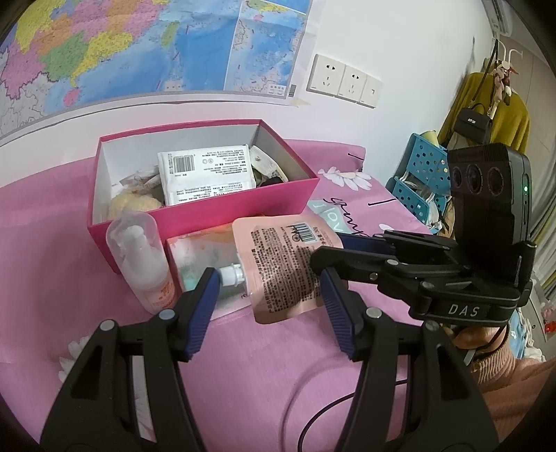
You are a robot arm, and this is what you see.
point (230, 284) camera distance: 0.122 metres
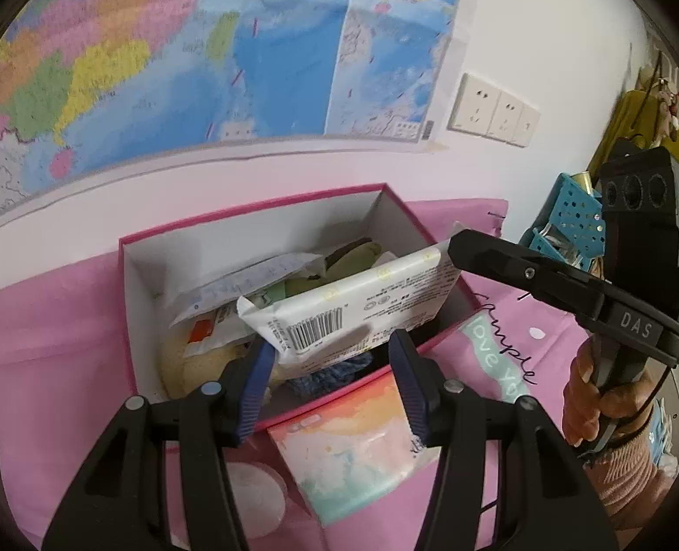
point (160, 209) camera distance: 0.228 metres
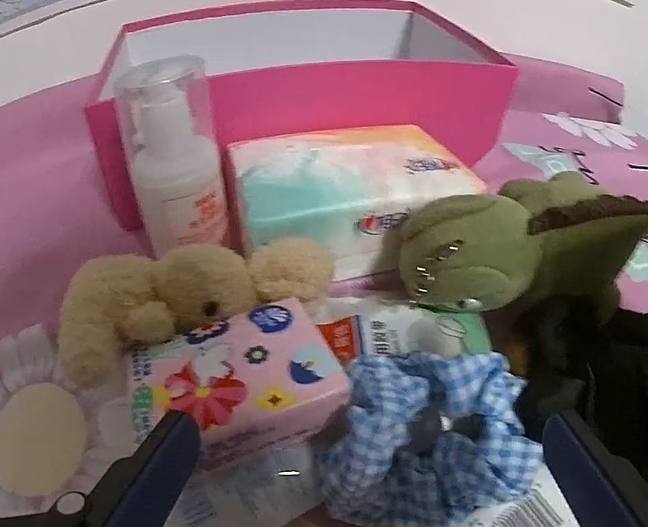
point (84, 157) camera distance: 0.340 metres
